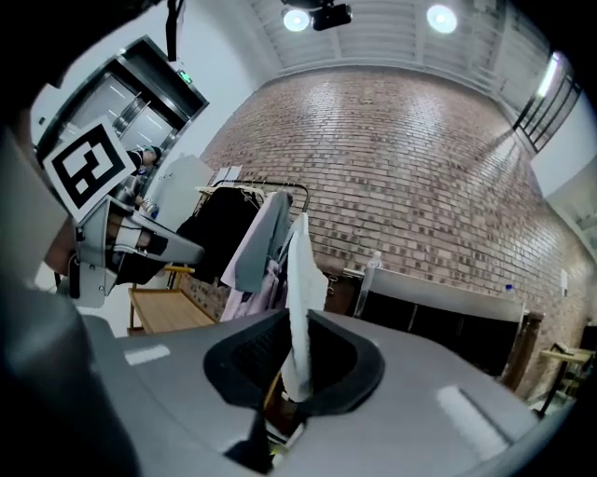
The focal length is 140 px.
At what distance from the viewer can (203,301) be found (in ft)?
3.800

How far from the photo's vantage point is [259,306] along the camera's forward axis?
597mm

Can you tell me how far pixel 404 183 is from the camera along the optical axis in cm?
90.9

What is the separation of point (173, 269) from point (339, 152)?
150.6 cm

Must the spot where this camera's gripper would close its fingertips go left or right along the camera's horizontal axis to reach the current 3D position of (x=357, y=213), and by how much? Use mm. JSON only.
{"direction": "right", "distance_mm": 422}

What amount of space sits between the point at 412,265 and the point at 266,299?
89.8 centimetres

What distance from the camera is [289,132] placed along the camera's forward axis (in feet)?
4.771

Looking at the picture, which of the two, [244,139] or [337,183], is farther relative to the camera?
[244,139]

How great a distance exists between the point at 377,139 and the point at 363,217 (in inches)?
34.11

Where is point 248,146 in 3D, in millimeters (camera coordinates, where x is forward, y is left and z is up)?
(1618, 676, 1202)

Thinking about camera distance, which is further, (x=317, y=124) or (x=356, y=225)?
(x=317, y=124)

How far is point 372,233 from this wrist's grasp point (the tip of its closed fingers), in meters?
0.935

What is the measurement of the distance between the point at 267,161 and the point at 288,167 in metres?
0.310

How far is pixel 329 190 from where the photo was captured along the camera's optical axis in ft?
3.538

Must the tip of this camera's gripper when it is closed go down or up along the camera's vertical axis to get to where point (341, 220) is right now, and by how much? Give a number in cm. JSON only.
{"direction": "up", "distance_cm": 17.6}

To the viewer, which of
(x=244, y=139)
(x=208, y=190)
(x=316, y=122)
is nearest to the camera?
(x=208, y=190)

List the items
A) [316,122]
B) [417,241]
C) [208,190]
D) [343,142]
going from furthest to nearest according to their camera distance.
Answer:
[316,122], [343,142], [208,190], [417,241]

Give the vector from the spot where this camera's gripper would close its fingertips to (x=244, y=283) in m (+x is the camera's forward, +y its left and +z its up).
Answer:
(0.436, 0.219, -0.138)

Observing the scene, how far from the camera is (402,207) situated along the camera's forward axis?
0.872 metres

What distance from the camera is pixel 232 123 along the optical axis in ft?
6.937

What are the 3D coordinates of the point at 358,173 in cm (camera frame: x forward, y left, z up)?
(104.5, -48.1, 52.1)

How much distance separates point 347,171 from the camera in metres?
1.079

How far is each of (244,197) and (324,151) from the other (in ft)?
2.894

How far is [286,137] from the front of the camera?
143.7cm

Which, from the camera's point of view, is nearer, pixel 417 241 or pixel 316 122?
pixel 417 241

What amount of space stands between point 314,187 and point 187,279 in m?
1.649

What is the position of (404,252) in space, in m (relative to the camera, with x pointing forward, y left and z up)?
(0.792, -0.680, -0.101)
